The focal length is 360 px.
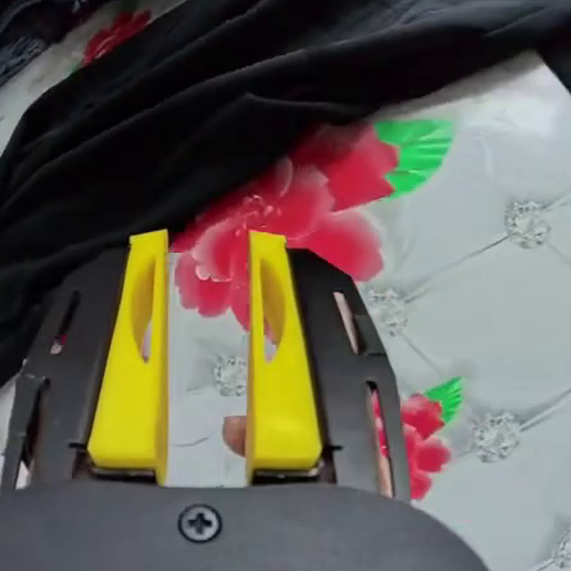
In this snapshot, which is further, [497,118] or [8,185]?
[8,185]

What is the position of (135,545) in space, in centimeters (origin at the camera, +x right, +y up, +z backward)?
(-2.0, -4.0, -4.4)

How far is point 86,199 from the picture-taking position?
33.8 centimetres

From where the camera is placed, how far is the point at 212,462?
27.8 cm

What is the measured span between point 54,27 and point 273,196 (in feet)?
1.969

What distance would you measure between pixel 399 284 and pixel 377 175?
0.087 metres

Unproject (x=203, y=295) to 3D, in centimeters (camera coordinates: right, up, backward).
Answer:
(-7.0, -1.0, -30.6)

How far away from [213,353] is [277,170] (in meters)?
0.167

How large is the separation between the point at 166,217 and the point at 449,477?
316mm

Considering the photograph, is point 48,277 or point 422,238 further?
point 48,277

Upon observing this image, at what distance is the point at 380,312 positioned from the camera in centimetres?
26.3

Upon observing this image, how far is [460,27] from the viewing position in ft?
0.816

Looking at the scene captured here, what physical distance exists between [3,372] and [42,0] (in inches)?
25.81

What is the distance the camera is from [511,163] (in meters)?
0.250

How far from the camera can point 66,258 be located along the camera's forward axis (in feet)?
1.091

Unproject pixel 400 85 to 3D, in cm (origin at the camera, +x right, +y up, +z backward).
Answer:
(10.8, 16.6, -28.0)

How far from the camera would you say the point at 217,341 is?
0.295 m

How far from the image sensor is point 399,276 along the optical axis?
264mm

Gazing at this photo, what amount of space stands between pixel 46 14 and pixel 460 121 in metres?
0.710

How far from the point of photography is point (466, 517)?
0.218 meters
